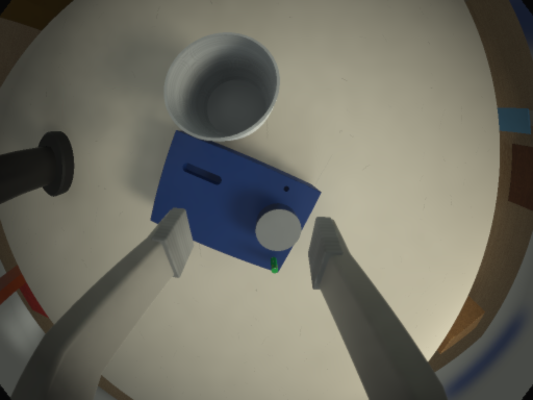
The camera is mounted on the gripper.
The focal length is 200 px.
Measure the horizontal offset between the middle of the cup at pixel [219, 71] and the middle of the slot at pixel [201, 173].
6.2 centimetres.
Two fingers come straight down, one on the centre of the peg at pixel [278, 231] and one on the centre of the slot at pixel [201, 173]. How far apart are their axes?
7.4 centimetres.
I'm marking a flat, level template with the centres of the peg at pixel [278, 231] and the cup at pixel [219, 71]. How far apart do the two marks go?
10.5 centimetres.
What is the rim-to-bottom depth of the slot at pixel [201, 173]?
0.9 centimetres.
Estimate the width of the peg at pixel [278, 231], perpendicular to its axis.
3.5 centimetres.
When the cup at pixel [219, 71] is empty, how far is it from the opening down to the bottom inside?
7.5 centimetres.
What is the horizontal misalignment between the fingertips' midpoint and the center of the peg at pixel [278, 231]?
2.9 centimetres.
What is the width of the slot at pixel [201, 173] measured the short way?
0.8 centimetres.
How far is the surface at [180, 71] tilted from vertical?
1 degree.
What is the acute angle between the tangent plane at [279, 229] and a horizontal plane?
0 degrees.
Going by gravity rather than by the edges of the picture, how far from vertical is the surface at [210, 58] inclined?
2 degrees.
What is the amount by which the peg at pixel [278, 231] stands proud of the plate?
1.5 centimetres.
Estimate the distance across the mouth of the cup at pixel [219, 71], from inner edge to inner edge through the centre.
6.1 centimetres.
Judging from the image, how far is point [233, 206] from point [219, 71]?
11.1 centimetres.
